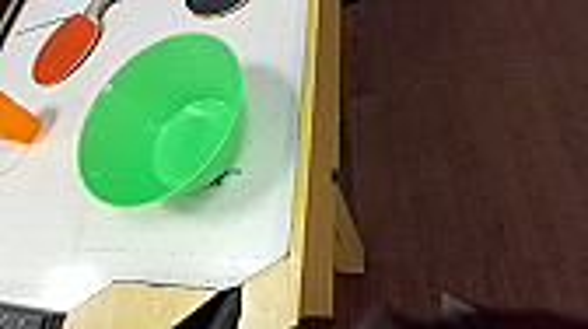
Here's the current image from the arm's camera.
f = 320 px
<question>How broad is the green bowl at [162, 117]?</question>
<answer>17.7 cm</answer>
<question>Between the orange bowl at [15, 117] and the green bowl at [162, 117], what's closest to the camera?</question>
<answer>the green bowl</answer>
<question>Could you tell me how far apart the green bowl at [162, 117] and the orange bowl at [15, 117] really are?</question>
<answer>27.5 cm</answer>
